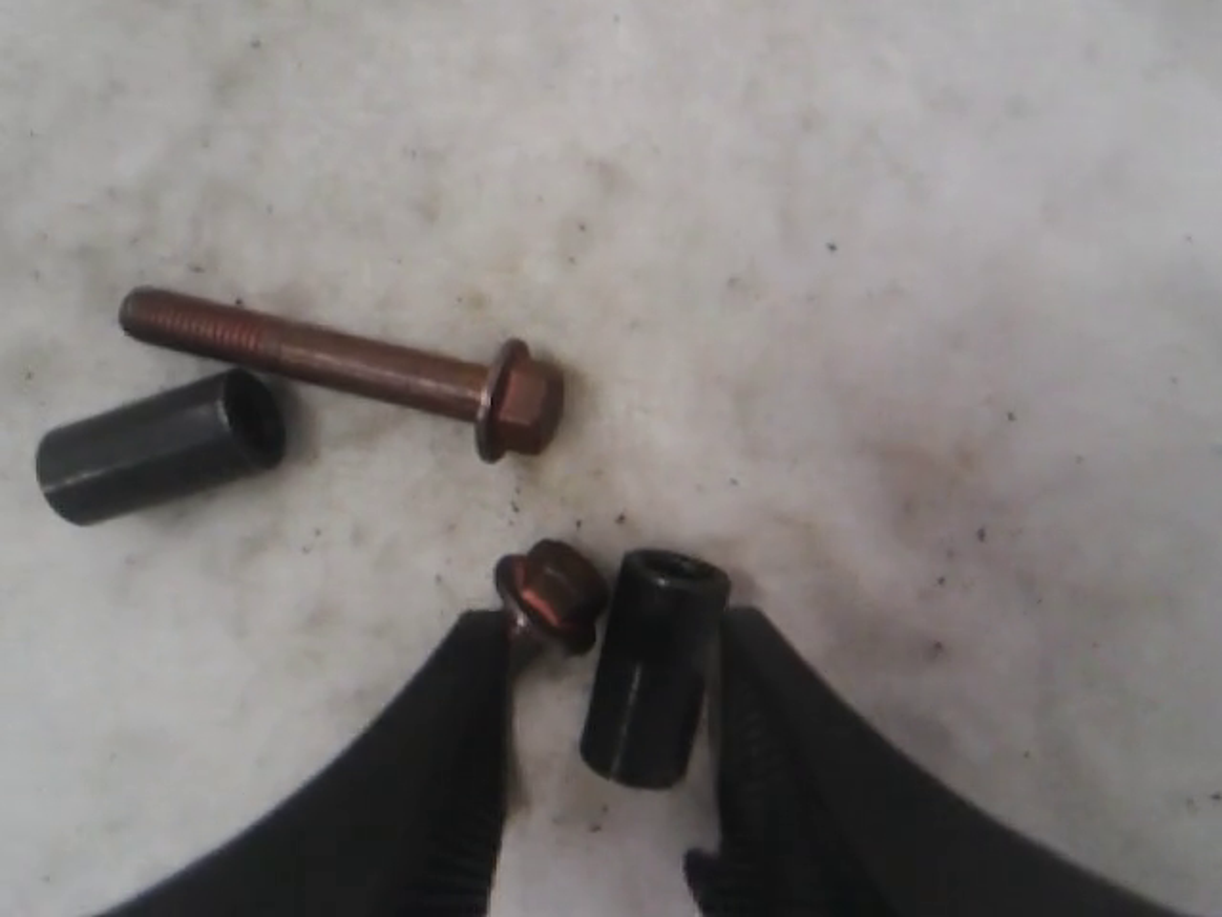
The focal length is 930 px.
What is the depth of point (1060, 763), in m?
0.15
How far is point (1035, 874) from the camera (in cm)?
6.5
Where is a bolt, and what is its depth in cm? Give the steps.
Position in the image: (554, 593)
Endpoints: (539, 544), (572, 653)
Size in the image = √((572 - 539)² + (653 - 544)²) = 114 px
True size ≈ 1.8 cm
Distance = focal length · true size / size in the image = 930 · 1.8 / 114 = 14.7 cm
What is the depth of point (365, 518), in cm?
16.1
